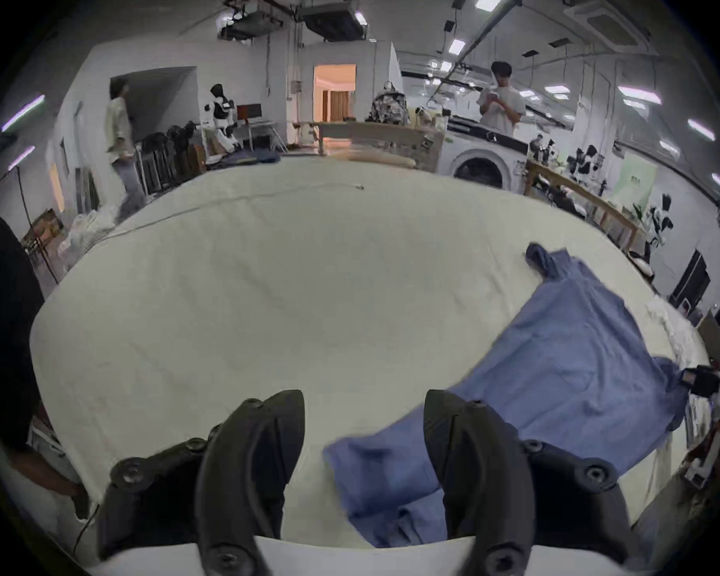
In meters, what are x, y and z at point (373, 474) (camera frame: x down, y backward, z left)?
(0.139, -0.129, -0.010)

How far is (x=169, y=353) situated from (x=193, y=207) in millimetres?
416

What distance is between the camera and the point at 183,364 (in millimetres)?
173

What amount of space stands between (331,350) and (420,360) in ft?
0.292

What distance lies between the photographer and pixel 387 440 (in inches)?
5.85

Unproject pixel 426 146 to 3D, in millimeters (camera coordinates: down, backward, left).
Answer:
(-991, -1321, -461)

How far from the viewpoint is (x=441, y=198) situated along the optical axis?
56.8cm

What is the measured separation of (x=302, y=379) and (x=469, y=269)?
0.944 feet

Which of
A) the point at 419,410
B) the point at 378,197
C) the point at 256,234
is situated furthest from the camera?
the point at 378,197

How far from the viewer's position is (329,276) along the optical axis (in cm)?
28.6

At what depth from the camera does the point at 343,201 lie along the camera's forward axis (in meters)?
0.471

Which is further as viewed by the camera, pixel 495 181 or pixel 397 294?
pixel 495 181

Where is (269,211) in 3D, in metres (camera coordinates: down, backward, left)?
(-0.155, -0.414, 0.182)

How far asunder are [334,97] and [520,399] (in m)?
7.221

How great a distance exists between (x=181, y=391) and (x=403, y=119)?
1749mm

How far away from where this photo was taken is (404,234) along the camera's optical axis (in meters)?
0.382

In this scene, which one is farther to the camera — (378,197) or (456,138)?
(456,138)

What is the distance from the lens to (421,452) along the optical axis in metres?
0.141

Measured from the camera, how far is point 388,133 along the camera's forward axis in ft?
4.132

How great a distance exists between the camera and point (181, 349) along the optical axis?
18.4 cm

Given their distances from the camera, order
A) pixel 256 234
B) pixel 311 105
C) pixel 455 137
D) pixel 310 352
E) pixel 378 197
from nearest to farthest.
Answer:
1. pixel 310 352
2. pixel 256 234
3. pixel 378 197
4. pixel 455 137
5. pixel 311 105

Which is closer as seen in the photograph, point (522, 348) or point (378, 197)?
point (522, 348)

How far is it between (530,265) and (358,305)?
359 mm
